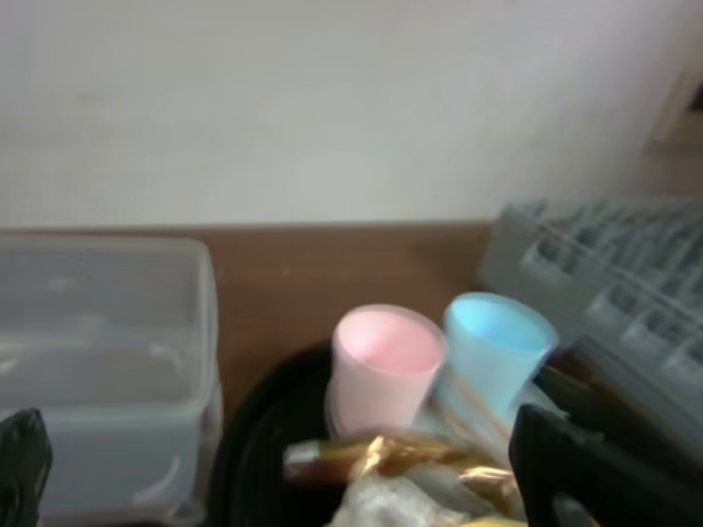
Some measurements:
How far should you strafe to line up with the pink cup in centimeters? No need to be exact.
right: 8 cm
How far to go forward till I'm level with the pink cup in centimeters? No need to be exact.
~24 cm
